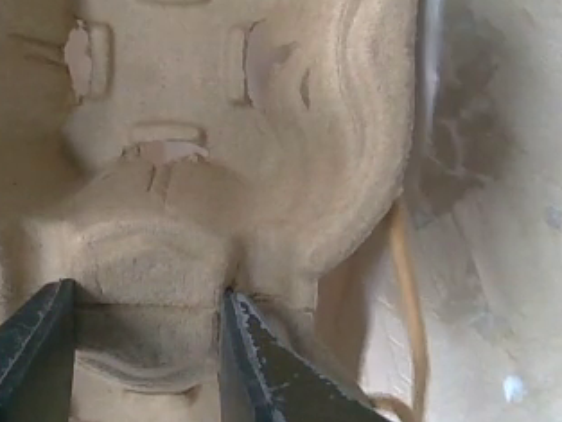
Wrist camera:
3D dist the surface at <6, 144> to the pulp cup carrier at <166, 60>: 4.5 cm.
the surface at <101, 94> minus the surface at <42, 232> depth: 2.4 cm.
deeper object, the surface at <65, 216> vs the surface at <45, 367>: The surface at <65, 216>.
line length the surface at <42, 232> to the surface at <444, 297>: 20.4 cm.
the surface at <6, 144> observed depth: 15.2 cm.
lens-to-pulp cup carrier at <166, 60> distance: 17.2 cm.
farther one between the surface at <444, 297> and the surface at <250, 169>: The surface at <444, 297>.
